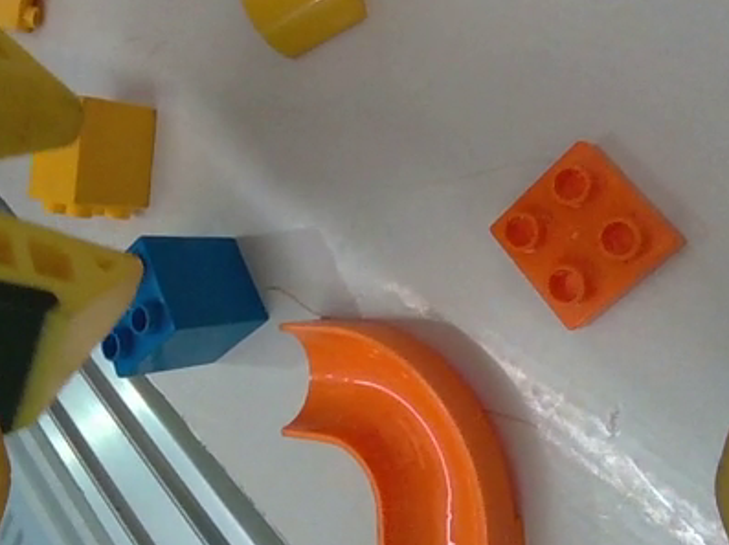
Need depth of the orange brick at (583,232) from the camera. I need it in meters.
Close to 0.163 meters.
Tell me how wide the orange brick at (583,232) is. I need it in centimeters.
Roughly 3.1 centimeters.
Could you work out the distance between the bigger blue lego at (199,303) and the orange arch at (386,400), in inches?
Looks like 2.5 inches.
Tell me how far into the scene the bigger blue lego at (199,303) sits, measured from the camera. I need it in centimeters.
Somewhere near 21.4 centimeters.
